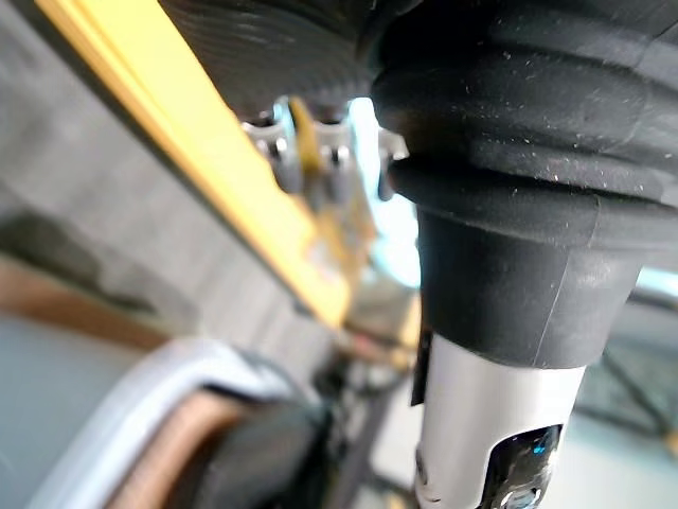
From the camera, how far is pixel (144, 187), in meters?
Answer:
Roughly 0.676 m.
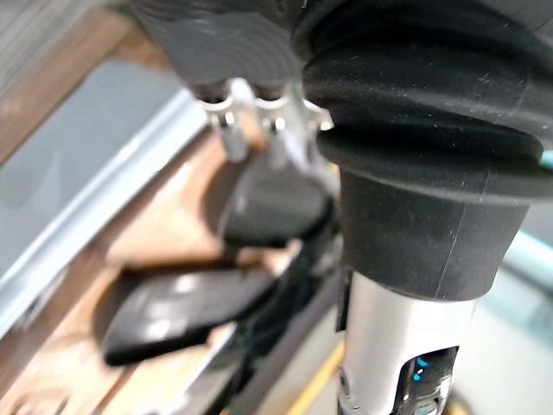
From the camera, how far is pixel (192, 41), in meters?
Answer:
Roughly 0.062 m.
